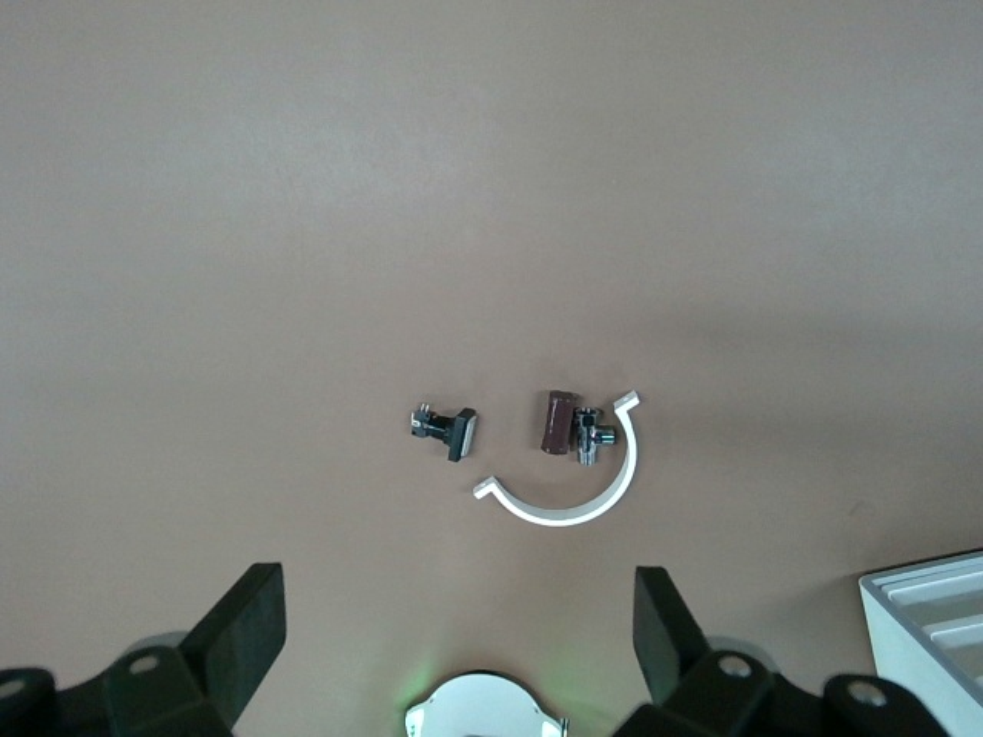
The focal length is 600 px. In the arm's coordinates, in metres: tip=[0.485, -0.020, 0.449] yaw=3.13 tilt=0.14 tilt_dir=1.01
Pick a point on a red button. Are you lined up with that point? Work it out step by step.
Red button: pixel (555, 423)
Going straight down, the gripper lands at: (518, 345)
Error right in the image: about 0.038 m
Error up in the image: about -0.076 m
Image right, in the arm's axes = (cos(yaw), sin(yaw)) = (cos(3.13), sin(3.13)) = (-1.000, 0.012)
Image up, in the arm's axes = (-sin(yaw), cos(yaw)) = (-0.012, -1.000)
Move = error right * image right + error up * image up = 0.038 * (-1.000, 0.012) + (-0.076) * (-0.012, -1.000) = (-0.037, 0.076) m
Target = tip + move = (0.485, -0.020) + (-0.037, 0.076) = (0.448, 0.056) m
Length of the move = sqrt((-0.037)^2 + 0.076^2) = 0.085 m
Lined up (within 0.02 m)? 0.085 >= 0.02, so no
